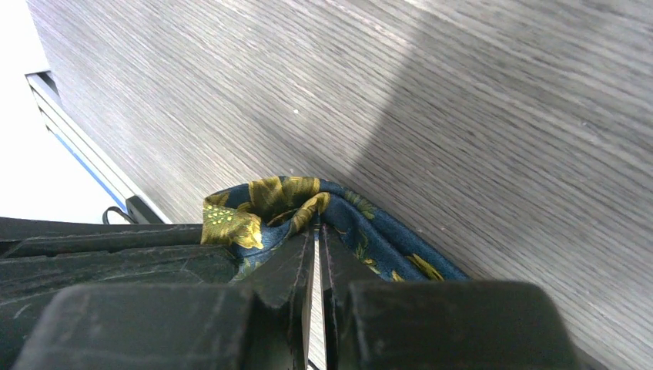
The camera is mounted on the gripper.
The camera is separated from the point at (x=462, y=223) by 4 in.
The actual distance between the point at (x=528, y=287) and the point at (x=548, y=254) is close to 3 in.
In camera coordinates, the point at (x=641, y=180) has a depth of 3 in.
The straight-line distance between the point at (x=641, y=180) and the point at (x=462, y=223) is 2 in.
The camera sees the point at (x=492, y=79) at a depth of 3 in.
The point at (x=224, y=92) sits 6 in from the camera.
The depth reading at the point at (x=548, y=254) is 4 in.
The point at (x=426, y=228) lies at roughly 5 in from the camera.
